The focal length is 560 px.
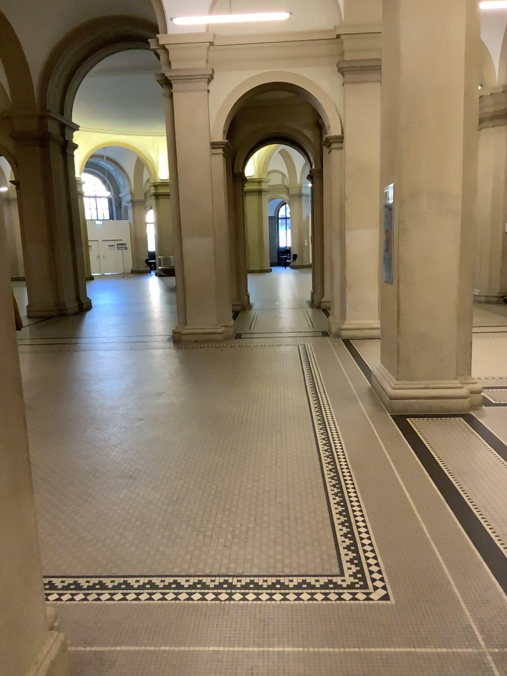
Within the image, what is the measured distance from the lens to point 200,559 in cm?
287

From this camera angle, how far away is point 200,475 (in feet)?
12.8

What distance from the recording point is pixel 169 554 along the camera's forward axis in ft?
9.59

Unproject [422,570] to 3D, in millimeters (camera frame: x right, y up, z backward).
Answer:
(820, -1156, -2705)

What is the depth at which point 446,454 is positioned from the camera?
409 centimetres

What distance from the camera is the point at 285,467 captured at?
3.99 meters

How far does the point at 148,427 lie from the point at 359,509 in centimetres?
221

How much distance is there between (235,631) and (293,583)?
0.41 meters

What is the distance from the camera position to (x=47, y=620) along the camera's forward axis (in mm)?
2041

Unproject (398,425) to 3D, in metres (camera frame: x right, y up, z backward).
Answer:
(1.24, -0.80, -4.76)

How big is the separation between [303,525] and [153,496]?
40.2 inches

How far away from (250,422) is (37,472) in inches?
71.2

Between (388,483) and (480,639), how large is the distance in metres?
1.44

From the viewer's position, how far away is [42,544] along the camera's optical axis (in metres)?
3.04

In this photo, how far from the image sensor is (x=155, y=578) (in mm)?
2717

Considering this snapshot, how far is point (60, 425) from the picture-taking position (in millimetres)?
4984

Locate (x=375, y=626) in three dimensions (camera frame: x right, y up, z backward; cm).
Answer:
(51, -123, -234)
